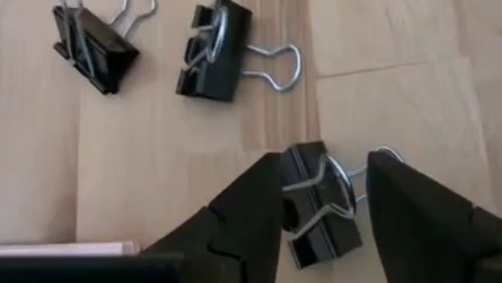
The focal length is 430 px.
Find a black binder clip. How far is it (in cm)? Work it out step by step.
Pixel: (322, 200)
Endpoints: (323, 143), (325, 259)
Size in the image = sqrt((325 - 323)**2 + (259 - 143)**2) = 116 px
Physical size ~ 3.4 cm
Depth = focal length * physical size / size in the image = 430 * 3.4 / 116 = 12.6 cm
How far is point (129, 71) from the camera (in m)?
0.161
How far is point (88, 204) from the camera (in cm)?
15.6
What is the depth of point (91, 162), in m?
0.159
